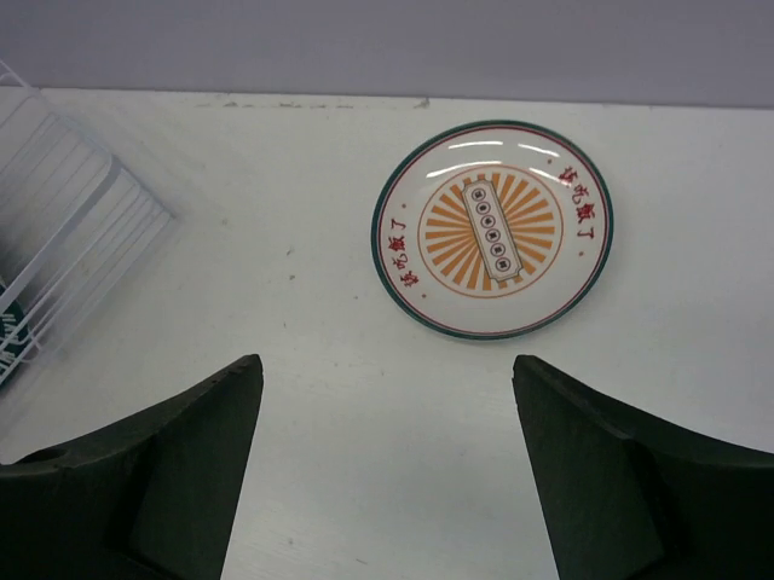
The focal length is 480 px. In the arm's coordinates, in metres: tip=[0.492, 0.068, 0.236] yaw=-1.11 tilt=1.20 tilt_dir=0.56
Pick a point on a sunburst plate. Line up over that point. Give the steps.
Sunburst plate: pixel (492, 228)
Where the gripper would land: (471, 424)
Error right in the image ≈ 0.030 m
Error up in the image ≈ 0.158 m
Image right, in the arm's axes = (cos(yaw), sin(yaw)) = (cos(-1.11), sin(-1.11)) = (0.445, -0.896)
Image up, in the arm's axes = (-sin(yaw), cos(yaw)) = (0.896, 0.445)
Move = error right × image right + error up × image up = 0.030 × (0.445, -0.896) + 0.158 × (0.896, 0.445) = (0.155, 0.043) m
Goal = tip + move = (0.492, 0.068) + (0.155, 0.043) = (0.647, 0.111) m
Length of the move = √(0.155² + 0.043²) = 0.161 m
Lined up before moving (within 0.02 m)? 0.161 ≥ 0.02, so no
